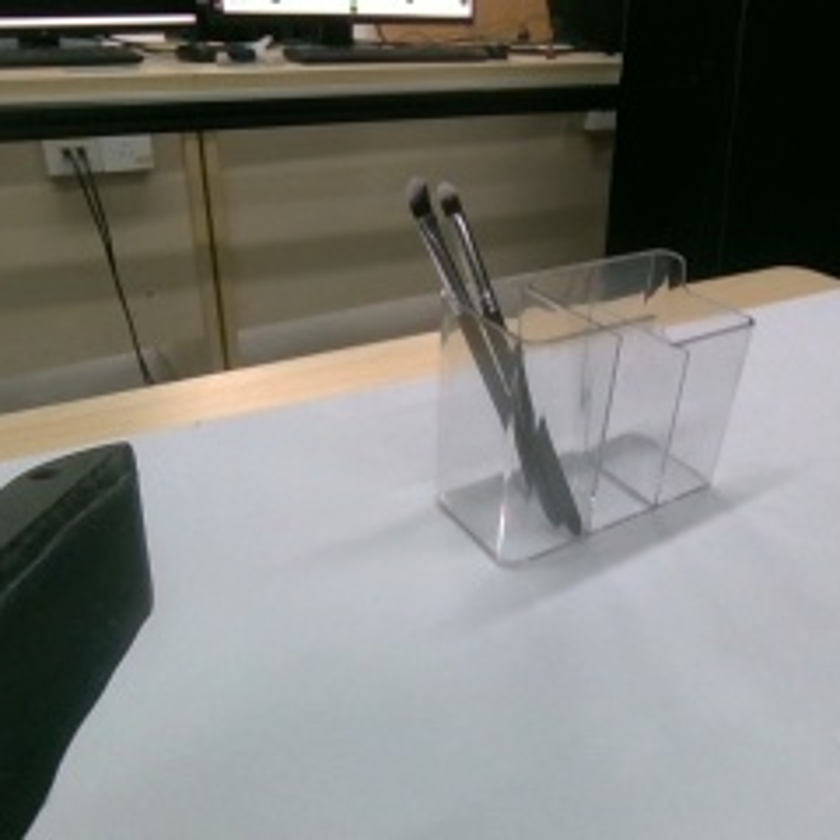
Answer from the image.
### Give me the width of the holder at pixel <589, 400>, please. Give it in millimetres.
~131 millimeters

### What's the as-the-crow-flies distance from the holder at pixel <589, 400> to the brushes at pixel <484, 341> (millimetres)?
~46 millimeters

